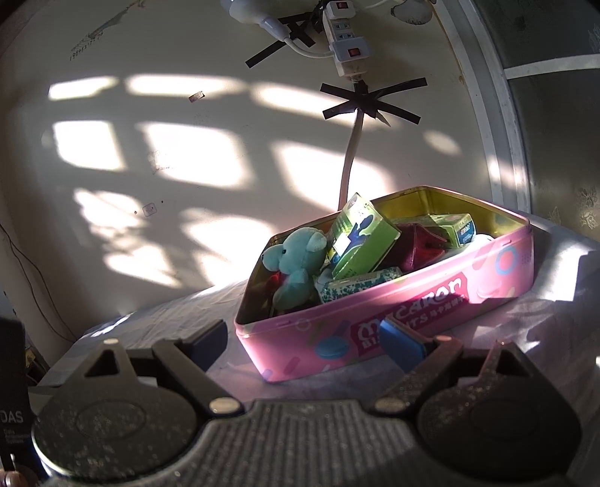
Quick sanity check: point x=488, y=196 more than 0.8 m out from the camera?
nope
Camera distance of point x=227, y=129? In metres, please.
0.481
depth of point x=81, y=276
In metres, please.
0.583
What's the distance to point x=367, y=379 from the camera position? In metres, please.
0.214
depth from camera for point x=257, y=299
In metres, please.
0.317
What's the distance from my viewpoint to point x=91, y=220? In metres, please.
0.530
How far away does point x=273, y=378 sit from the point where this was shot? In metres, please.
0.244
